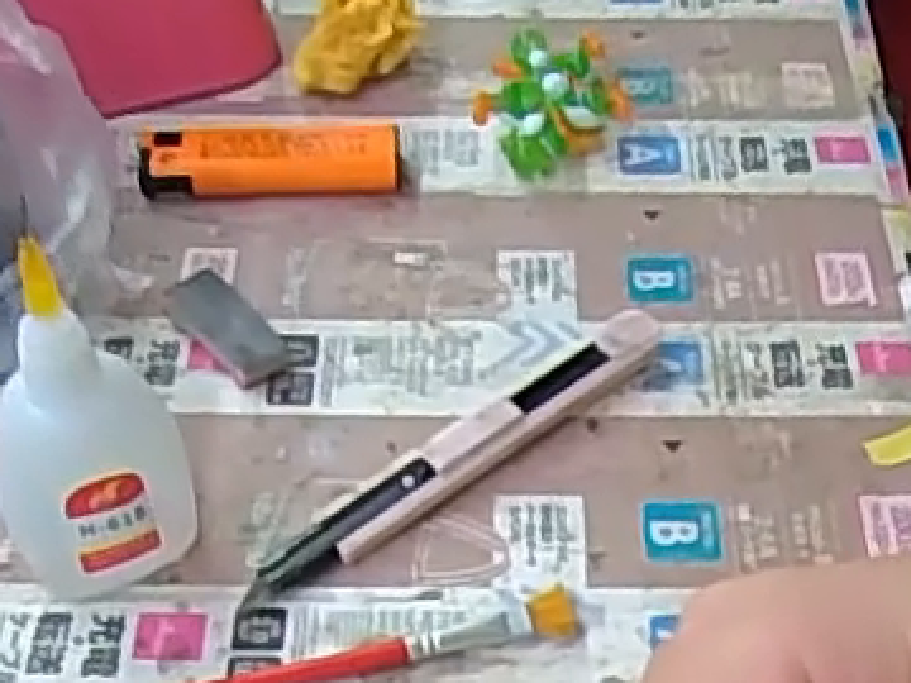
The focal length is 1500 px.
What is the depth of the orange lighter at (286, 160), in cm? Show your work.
Opposite edges: (137, 164), (402, 157)
True span parallel to the image plane ≈ 8.2 cm
Span in the image = √((402 − 137)² + (164 − 157)²) = 265 px
Distance from the camera = focal length × true span / span in the image = 1500 × 8.2 / 265 = 46.4 cm
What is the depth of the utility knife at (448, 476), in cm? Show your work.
Opposite edges: (243, 601), (658, 324)
True span parallel to the image plane ≈ 13.2 cm
Span in the image = √((658 − 243)² + (601 − 324)²) = 499 px
Distance from the camera = focal length × true span / span in the image = 1500 × 13.2 / 499 = 39.7 cm
